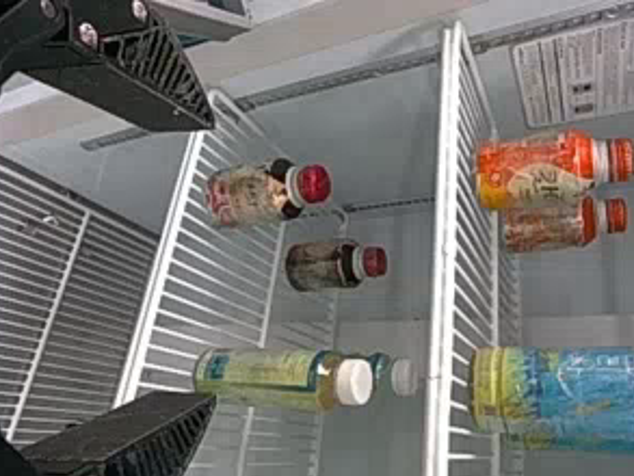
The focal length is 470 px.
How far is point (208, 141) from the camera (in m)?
0.521
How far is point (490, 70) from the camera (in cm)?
48.4
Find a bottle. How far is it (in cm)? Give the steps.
Position in the image: (304, 381)
Opposite edges: (283, 407), (285, 351)
Size in the image = √((285 - 283)² + (407 - 351)²) = 56 px
Physical size ≈ 5.1 cm
Depth = focal length · physical size / size in the image = 470 · 5.1 / 56 = 42.8 cm
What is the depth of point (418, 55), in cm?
47.1
